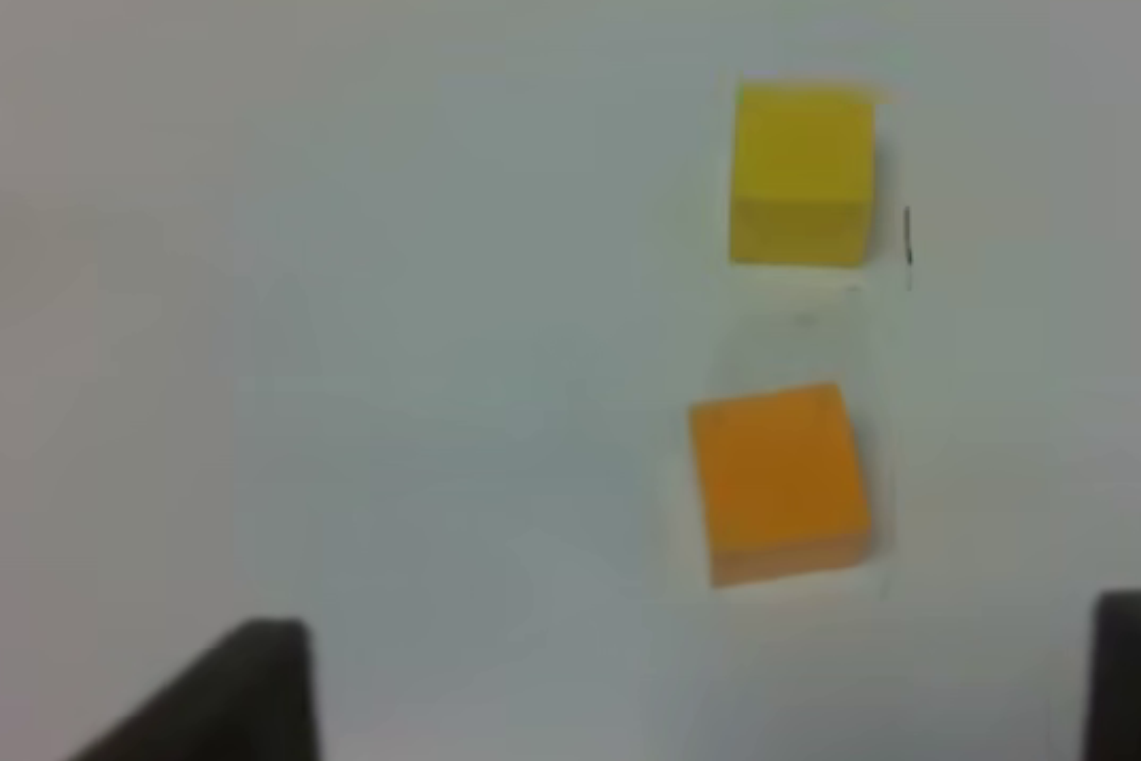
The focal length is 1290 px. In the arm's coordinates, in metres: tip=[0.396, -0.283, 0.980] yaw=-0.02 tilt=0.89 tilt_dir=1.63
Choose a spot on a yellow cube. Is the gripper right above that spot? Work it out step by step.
Yellow cube: pixel (806, 175)
Where the gripper would land: below the picture
Gap right in the picture ≈ 0.033 m
Gap up in the picture ≈ 0.183 m
Picture right, in the arm's axes = (cos(yaw), sin(yaw)) = (cos(-0.02), sin(-0.02)) = (1.000, -0.020)
Picture up, in the arm's axes = (-sin(yaw), cos(yaw)) = (0.020, 1.000)
Move = gap right × picture right + gap up × picture up = 0.033 × (1.000, -0.020) + 0.183 × (0.020, 1.000) = (0.037, 0.182) m
Goal = tip + move = (0.396, -0.283) + (0.037, 0.182) = (0.433, -0.101) m
Length of the move = √(0.037² + 0.182²) = 0.186 m
Lined up (within 0.02 m)? 0.186 ≥ 0.02, so no
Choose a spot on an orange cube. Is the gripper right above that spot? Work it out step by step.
Orange cube: pixel (780, 481)
Where the gripper would land: below the picture
Gap right in the picture ≈ 0.020 m
Gap up in the picture ≈ 0.092 m
Picture right, in the arm's axes = (cos(yaw), sin(yaw)) = (cos(-0.02), sin(-0.02)) = (1.000, -0.020)
Picture up, in the arm's axes = (-sin(yaw), cos(yaw)) = (0.020, 1.000)
Move = gap right × picture right + gap up × picture up = 0.020 × (1.000, -0.020) + 0.092 × (0.020, 1.000) = (0.022, 0.092) m
Goal = tip + move = (0.396, -0.283) + (0.022, 0.092) = (0.418, -0.191) m
Length of the move = √(0.022² + 0.092²) = 0.095 m
Lined up (within 0.02 m)? 0.095 ≥ 0.02, so no
